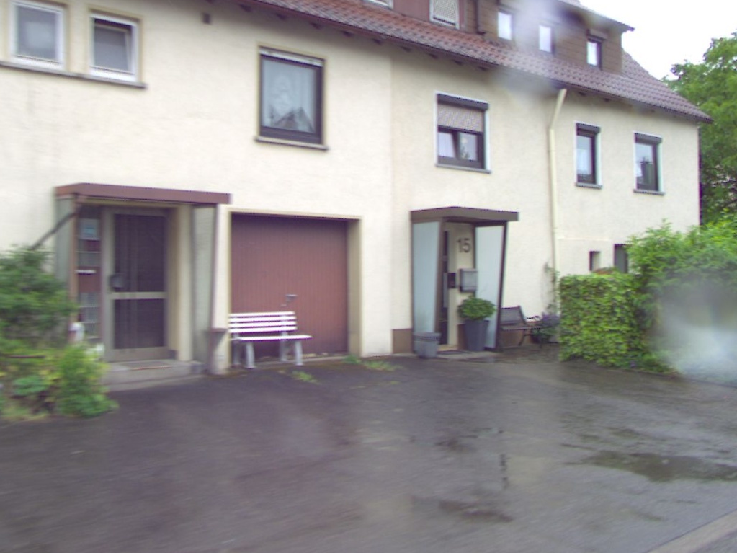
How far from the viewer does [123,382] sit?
336 inches

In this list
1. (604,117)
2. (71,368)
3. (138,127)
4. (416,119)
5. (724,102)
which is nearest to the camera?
(71,368)

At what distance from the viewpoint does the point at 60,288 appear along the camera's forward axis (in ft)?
25.4

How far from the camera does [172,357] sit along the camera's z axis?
9494 millimetres

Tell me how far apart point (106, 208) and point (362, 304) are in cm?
450

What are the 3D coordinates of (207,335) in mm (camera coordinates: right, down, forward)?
(-2196, 774, 9538)

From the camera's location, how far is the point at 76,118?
858 cm

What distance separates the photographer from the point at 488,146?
45.8ft

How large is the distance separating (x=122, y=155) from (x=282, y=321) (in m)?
3.47

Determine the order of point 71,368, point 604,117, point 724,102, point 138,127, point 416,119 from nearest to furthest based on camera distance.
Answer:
1. point 71,368
2. point 138,127
3. point 416,119
4. point 604,117
5. point 724,102

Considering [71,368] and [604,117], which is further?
[604,117]

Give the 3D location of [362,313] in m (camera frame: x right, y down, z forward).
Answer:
(-0.13, 0.57, 11.79)

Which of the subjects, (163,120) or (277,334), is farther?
(277,334)

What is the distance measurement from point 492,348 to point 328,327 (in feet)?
10.6

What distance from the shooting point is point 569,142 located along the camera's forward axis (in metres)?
15.7

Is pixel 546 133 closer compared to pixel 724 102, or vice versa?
pixel 546 133

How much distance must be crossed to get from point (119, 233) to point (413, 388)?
4.32m

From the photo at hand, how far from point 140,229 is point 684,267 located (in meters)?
7.80

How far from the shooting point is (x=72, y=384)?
23.7 ft

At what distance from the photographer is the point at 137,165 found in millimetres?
9137

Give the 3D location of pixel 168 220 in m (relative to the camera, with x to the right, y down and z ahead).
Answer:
(-2.79, -0.76, 9.70)

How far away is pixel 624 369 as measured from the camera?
11.3m

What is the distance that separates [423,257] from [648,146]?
28.4 feet
